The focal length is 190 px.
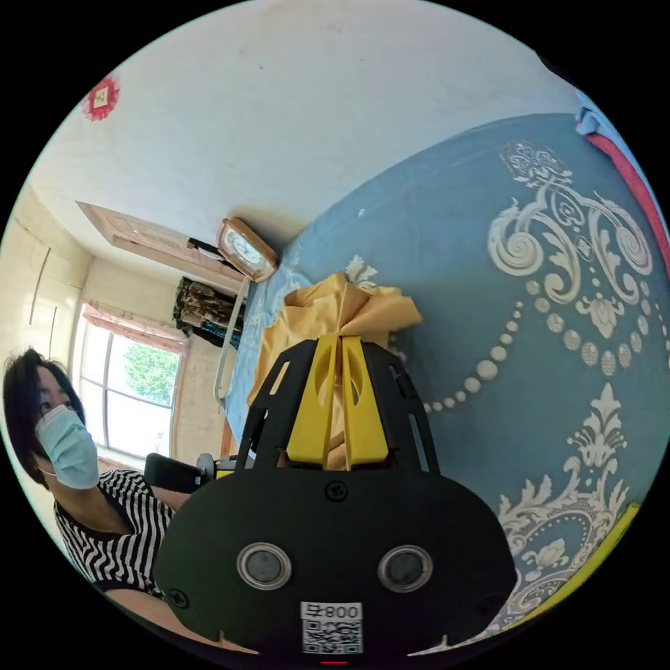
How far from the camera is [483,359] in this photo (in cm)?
20.8

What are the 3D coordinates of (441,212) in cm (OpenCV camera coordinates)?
(20.0, -25.0, 29.8)

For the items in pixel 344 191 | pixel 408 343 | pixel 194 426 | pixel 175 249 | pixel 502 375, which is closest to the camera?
pixel 502 375

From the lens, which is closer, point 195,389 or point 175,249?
point 175,249

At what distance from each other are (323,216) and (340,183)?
0.602 feet

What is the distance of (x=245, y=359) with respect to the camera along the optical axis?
113.0cm

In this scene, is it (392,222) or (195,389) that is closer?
(392,222)

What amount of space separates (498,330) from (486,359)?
0.041 m

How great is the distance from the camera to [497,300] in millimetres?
205

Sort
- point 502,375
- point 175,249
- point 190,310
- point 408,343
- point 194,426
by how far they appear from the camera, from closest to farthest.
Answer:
point 502,375
point 408,343
point 175,249
point 190,310
point 194,426

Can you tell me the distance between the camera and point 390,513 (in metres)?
0.039

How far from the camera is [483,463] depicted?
0.546 feet

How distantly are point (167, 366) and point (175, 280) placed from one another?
1.664m

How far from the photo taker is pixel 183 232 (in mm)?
1066

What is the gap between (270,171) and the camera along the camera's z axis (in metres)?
0.558

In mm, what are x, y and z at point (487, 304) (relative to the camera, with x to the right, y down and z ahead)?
(203, -50, 216)

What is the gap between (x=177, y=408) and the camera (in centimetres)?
292.5

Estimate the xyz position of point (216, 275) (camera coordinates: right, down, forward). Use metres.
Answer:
(-1.638, -0.888, 2.244)

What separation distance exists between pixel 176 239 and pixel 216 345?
2086mm

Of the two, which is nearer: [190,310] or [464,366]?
[464,366]

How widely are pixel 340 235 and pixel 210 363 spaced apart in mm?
3712

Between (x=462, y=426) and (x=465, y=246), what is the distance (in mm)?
270

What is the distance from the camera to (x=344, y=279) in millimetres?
469
